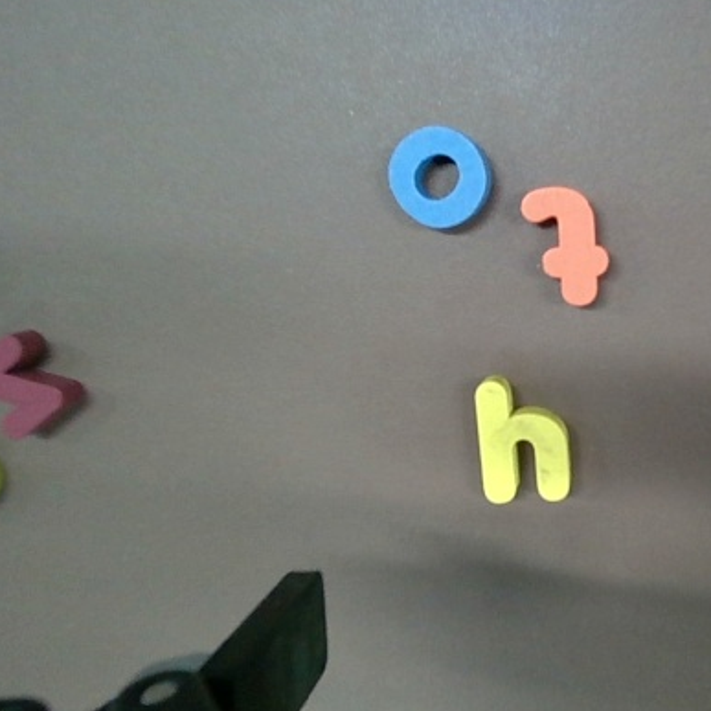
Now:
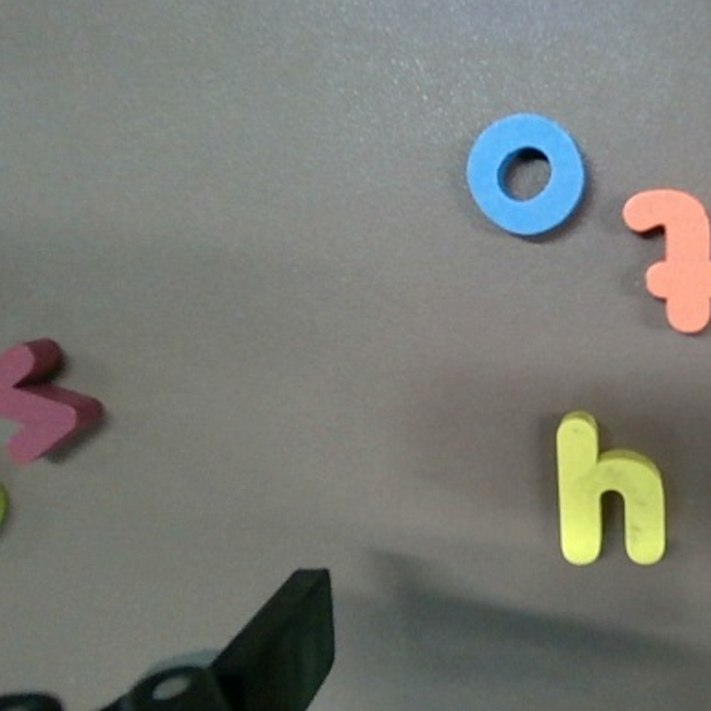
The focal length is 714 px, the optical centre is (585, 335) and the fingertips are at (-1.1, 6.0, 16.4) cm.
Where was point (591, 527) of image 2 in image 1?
[508, 471]
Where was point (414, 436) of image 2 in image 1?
[356, 402]
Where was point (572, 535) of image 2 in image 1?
[492, 479]
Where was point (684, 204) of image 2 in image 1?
[571, 199]
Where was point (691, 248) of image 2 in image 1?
[579, 236]
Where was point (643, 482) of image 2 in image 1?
[550, 432]
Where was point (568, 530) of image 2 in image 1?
[488, 474]
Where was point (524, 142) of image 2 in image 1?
[435, 150]
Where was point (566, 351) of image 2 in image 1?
[481, 325]
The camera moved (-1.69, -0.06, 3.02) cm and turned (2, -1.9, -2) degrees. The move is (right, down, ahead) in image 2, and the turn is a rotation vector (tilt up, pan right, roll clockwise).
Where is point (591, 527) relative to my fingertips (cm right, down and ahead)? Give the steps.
Match in image 1: (508, 471)
Lens distortion: small
Without the rotation = (508, 471) rotated by (-2, 1.9, 2) degrees = (526, 494)
Shift in x = 526 - 591 = -65 px
Pixels from centre = 526 - 585 = -59 px
Depth = (focal length × move right - pixels from centre × move ahead) / shift = (714 × (-1.69) - (-59) × 3.02) / (-65) = (-1206.66 - (-178.18)) / (-65) = -1028.48 / (-65) = 15.8 cm
Right of the camera = (x - centre x) × depth / focal length = (591 - 585) × 15.8 / 714 = 0.1 cm
Down from the camera = (y - centre y) × depth / focal length = (527 - 335) × 15.8 / 714 = 4.2 cm
Offset = (right, down, depth) - fingertips = (0.1, 4.2, 15.8) - (-1.1, 6.0, 16.4) = (1.2, -1.8, -0.6) cm
Between the fingers? maybe
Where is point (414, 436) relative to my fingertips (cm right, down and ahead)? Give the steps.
Match in image 1: (356, 402)
Lens distortion: small
Without the rotation = (356, 402) rotated by (-2, 1.9, 2) degrees = (378, 419)
Shift in x = 378 - 414 = -36 px
Pixels from centre = 378 - 585 = -207 px
Depth = (focal length × move right - pixels from centre × move ahead) / shift = (714 × (-1.69) - (-207) × 3.02) / (-36) = (-1206.66 - (-625.14)) / (-36) = -581.52 / (-36) = 16.2 cm
Right of the camera = (x - centre x) × depth / focal length = (414 - 585) × 16.2 / 714 = -3.9 cm
Down from the camera = (y - centre y) × depth / focal length = (436 - 335) × 16.2 / 714 = 2.3 cm
Offset = (right, down, depth) - fingertips = (-3.9, 2.3, 16.2) - (-1.1, 6.0, 16.4) = (-2.8, -3.7, -0.2) cm
Between the fingers? no
